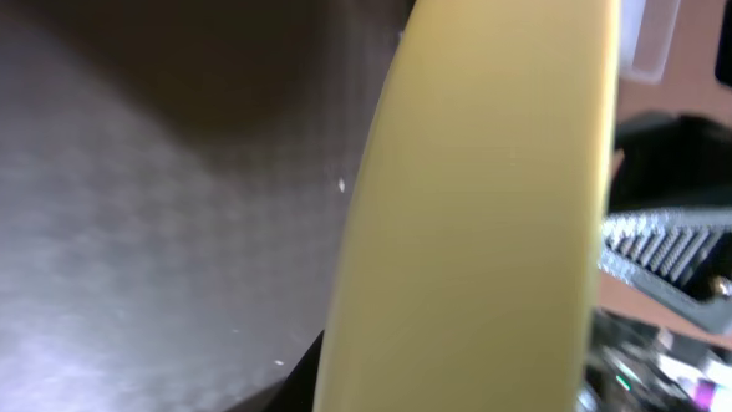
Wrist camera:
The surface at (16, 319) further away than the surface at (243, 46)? No.
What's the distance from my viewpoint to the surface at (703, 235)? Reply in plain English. It's roughly 15.2 cm from the lens.
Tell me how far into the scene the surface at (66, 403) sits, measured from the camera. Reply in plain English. Estimated at 18.5 cm.
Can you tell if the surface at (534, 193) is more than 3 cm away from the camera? Yes.
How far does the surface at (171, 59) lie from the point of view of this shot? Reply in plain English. I'd say 18.6 cm.
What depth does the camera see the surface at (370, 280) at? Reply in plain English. About 6.8 cm from the camera.
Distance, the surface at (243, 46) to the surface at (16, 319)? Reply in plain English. Best guess: 15.9 cm.
